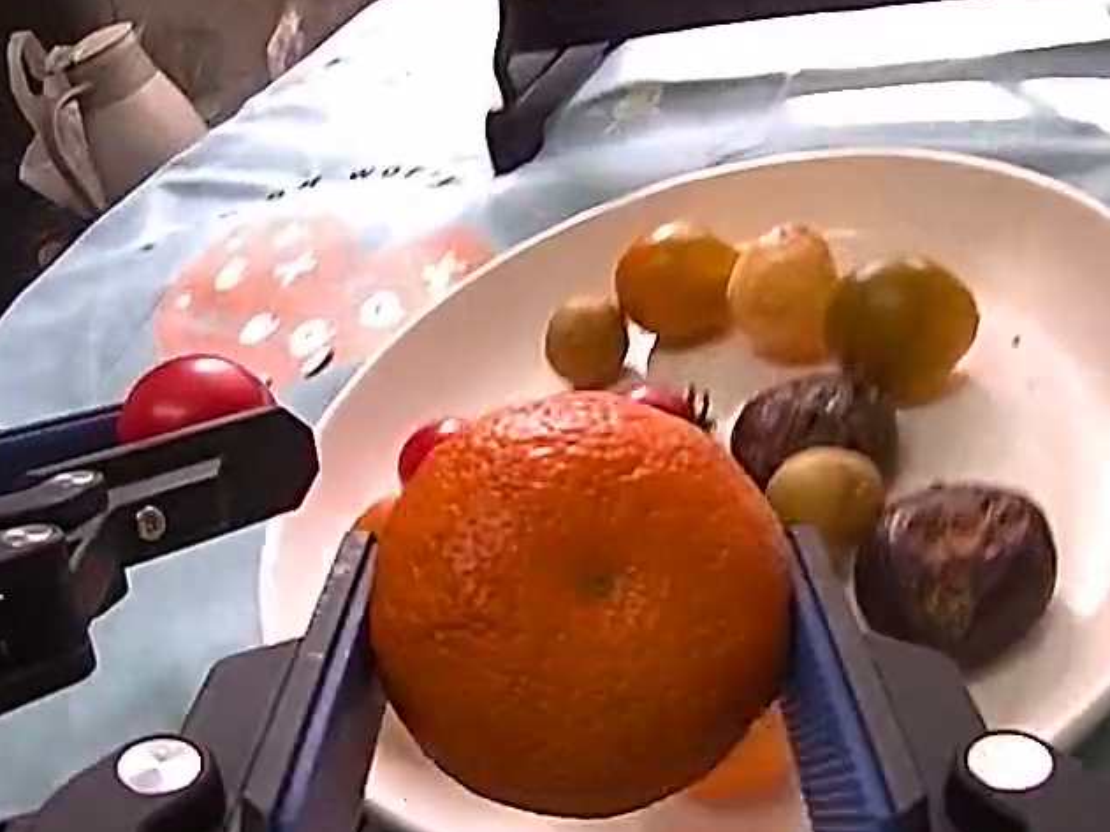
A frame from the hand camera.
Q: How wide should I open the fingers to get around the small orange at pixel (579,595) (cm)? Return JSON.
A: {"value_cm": 4}
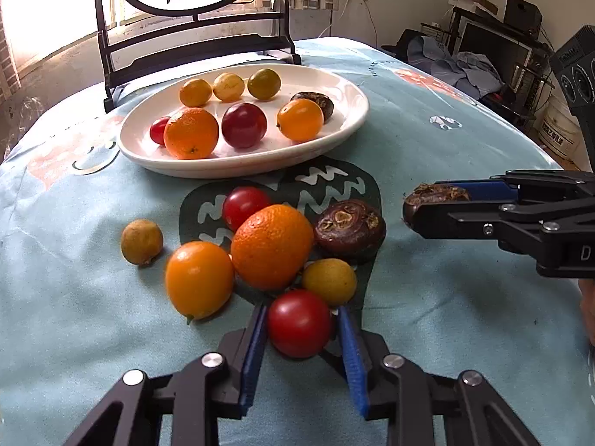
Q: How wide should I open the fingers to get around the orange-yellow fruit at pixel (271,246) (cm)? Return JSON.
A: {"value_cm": 3}
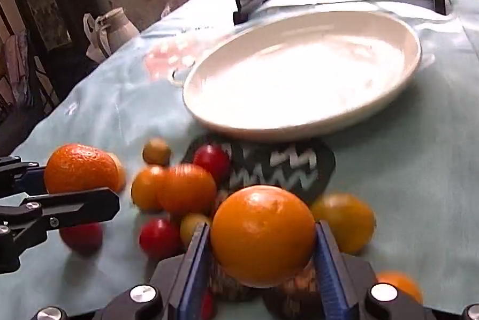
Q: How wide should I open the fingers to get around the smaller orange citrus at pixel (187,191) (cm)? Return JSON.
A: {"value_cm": 4}
